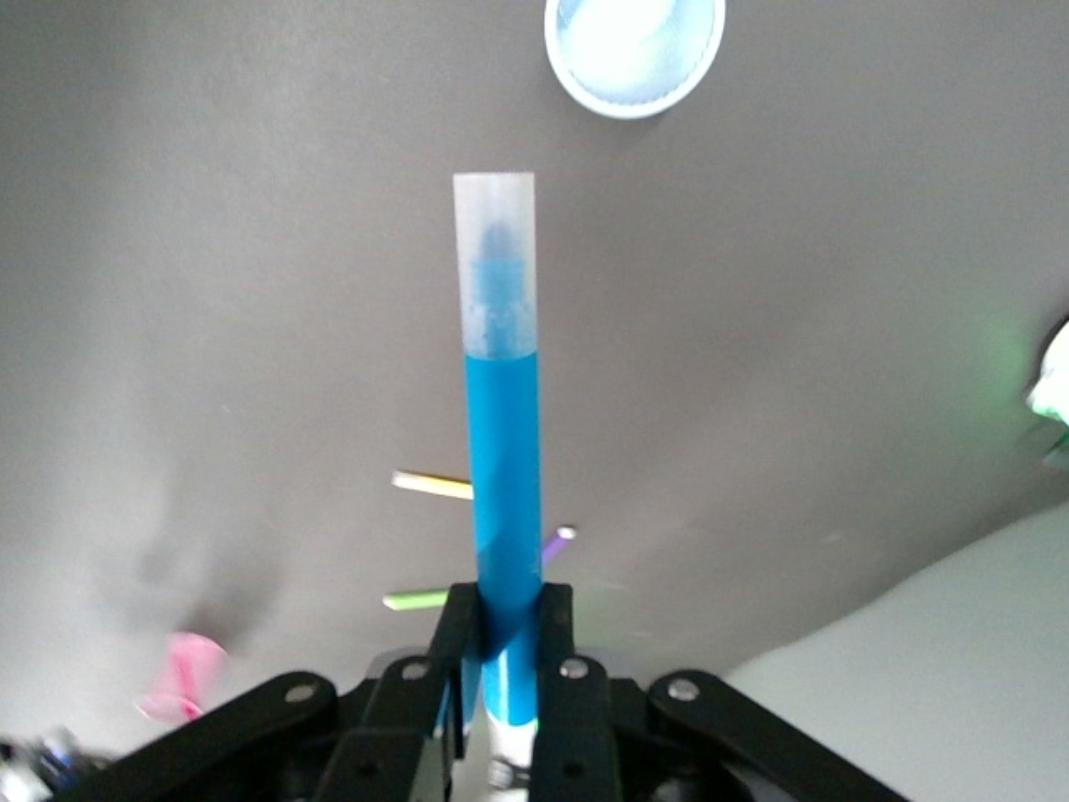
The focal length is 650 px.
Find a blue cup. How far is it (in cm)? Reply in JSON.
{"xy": [635, 50], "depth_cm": 37.4}
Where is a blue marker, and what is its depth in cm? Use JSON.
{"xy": [506, 433], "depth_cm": 14.8}
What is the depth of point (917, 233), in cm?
51.1
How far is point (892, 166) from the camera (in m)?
0.47
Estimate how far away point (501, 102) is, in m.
0.44
